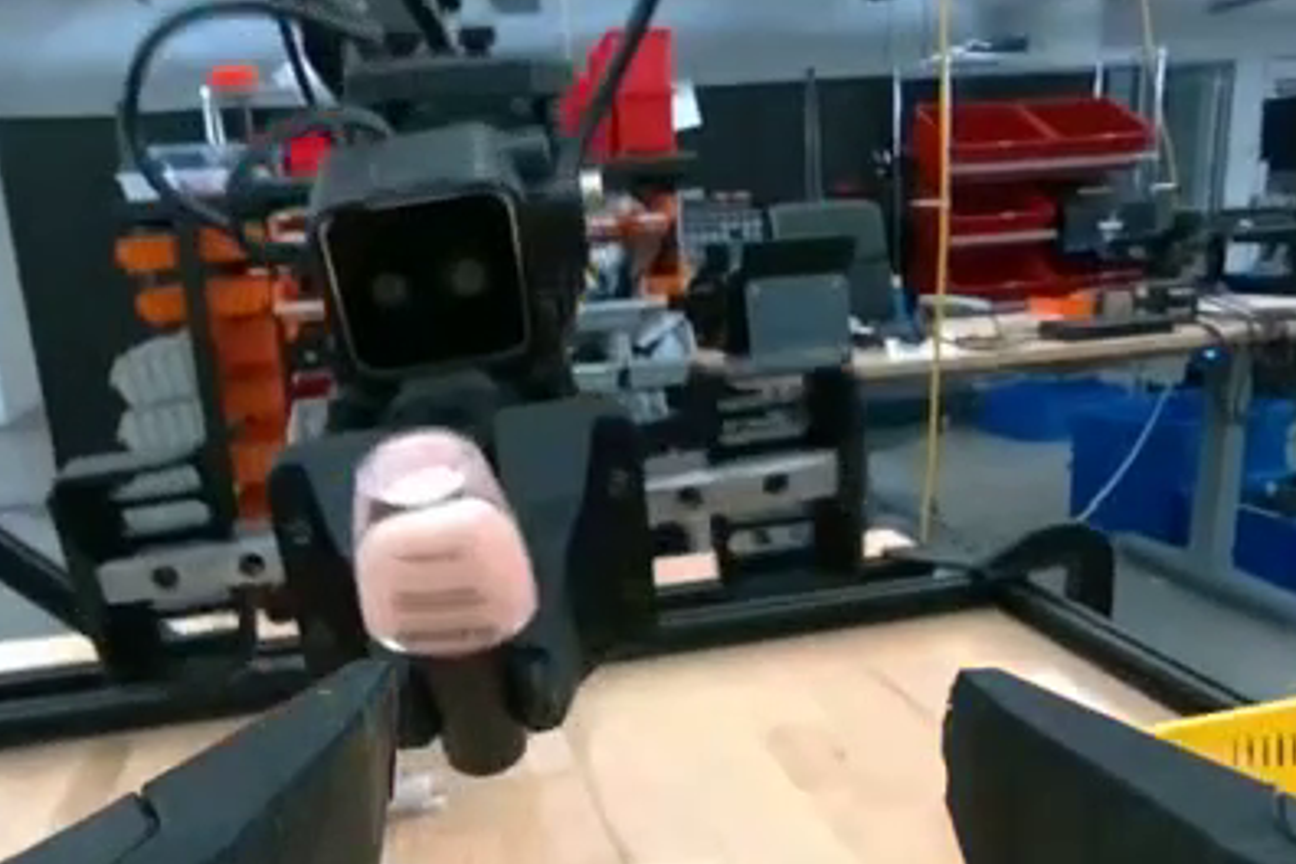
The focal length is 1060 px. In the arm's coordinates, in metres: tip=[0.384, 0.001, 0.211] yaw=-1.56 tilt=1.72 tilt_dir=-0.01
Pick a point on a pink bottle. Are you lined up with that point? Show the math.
Pink bottle: at (446, 587)
Spot straight below the gripper: below the image
Error right in the image ≈ -0.027 m
Error up in the image ≈ 0.041 m
Image right, in the arm's axes = (cos(yaw), sin(yaw)) = (cos(-1.56), sin(-1.56)) = (0.011, -1.000)
Image up, in the arm's axes = (-sin(yaw), cos(yaw)) = (1.000, 0.011)
Move = error right · image right + error up · image up = -0.027 · (0.011, -1.000) + 0.041 · (1.000, 0.011) = (0.041, 0.027) m
New position = tip + move = (0.384, 0.001) + (0.041, 0.027) = (0.425, 0.028) m
Distance to move = √(0.041² + 0.027²) = 0.049 m
Lined up (within 0.02 m)? 0.049 ≥ 0.02, so no
